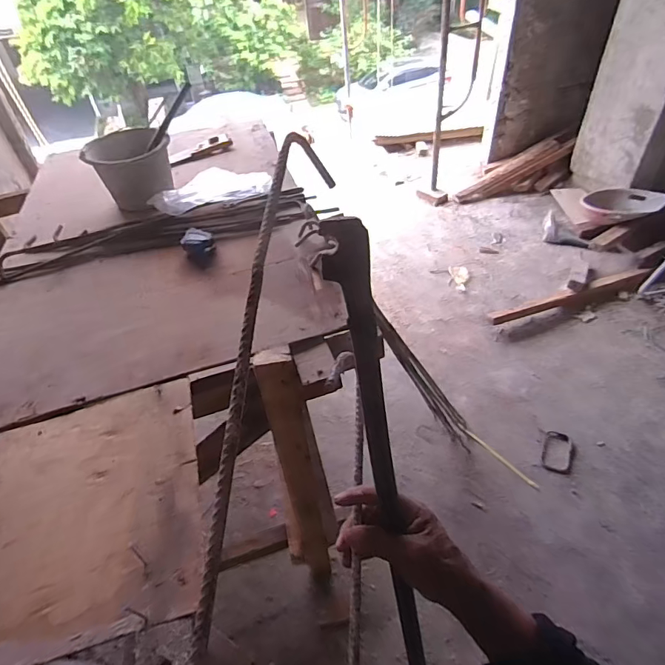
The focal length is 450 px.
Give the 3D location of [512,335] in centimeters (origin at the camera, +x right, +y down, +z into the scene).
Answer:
(82.5, 1.2, 205.8)

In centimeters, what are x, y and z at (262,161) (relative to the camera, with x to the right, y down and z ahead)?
(-21.8, -53.1, 139.5)

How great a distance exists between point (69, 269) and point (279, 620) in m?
1.167

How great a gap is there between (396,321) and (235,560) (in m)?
1.309

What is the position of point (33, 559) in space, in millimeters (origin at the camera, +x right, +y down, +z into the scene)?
(-397, 301, 595)

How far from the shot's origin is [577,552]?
4.545ft

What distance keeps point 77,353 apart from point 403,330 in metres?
1.535

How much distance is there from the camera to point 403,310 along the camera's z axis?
2269 mm

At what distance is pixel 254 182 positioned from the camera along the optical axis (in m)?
1.177

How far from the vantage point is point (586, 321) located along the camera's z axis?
2.132 metres

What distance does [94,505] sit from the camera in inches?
25.48

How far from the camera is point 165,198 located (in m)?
1.138

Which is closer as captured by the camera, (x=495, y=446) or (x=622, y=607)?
(x=622, y=607)

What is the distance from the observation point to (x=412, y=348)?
2082 millimetres

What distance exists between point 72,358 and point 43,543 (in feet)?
1.225

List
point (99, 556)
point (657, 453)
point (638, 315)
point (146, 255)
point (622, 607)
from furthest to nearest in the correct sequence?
point (638, 315)
point (657, 453)
point (622, 607)
point (146, 255)
point (99, 556)

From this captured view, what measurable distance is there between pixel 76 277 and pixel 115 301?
0.504ft

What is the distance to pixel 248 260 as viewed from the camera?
1.047m

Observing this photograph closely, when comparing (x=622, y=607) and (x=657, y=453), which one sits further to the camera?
(x=657, y=453)

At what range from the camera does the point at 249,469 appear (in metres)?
1.653

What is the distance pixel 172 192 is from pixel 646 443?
179.6 centimetres

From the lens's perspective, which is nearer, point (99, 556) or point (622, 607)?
point (99, 556)

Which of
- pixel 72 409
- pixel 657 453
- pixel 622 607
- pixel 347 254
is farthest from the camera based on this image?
pixel 657 453
